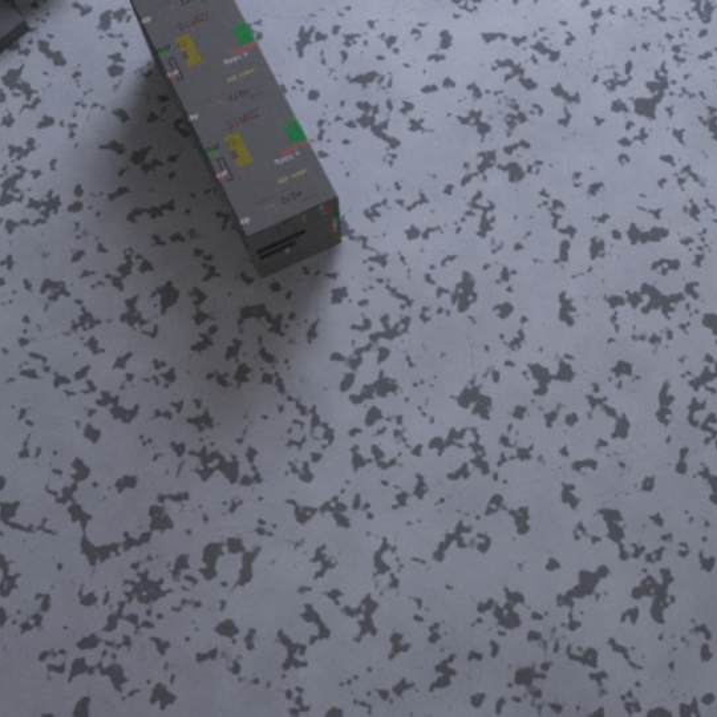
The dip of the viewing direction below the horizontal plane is 75°.
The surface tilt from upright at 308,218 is 1°.
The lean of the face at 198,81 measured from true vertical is 90°.
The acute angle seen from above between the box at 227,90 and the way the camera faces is 24°.
